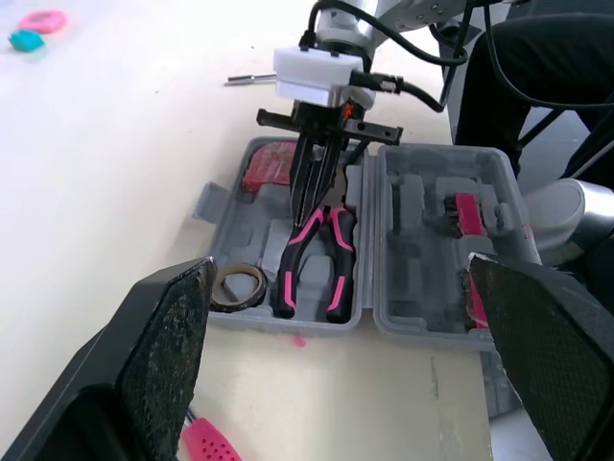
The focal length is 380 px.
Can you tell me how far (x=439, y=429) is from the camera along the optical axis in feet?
0.703

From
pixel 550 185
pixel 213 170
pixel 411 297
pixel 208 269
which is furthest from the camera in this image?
pixel 550 185

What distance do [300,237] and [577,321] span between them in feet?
0.745

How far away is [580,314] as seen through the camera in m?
0.064

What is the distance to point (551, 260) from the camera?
1.260 feet

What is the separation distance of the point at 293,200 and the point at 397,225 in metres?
0.084

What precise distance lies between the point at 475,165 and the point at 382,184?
9.6cm

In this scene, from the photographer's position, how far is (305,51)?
0.219m

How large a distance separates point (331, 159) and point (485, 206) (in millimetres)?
134

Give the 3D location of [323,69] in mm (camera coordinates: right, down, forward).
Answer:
(9, -92, 212)

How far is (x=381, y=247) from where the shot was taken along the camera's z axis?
0.270m

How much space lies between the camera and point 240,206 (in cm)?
31.2

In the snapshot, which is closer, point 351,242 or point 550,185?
point 351,242

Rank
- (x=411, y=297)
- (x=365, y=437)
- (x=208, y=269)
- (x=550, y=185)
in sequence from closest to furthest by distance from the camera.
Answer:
(x=208, y=269)
(x=365, y=437)
(x=411, y=297)
(x=550, y=185)

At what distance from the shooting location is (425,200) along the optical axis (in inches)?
12.36

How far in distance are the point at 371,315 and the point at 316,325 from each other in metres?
0.040

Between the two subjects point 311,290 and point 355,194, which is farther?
point 355,194

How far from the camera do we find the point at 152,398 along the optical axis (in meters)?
0.062

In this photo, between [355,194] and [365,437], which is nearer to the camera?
[365,437]

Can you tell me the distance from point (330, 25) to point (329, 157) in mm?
94

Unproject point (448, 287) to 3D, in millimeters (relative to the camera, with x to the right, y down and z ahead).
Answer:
(98, 39, 264)

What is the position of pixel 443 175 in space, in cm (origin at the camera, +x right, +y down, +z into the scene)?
(12.0, -5.1, 33.5)

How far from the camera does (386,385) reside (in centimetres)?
22.7
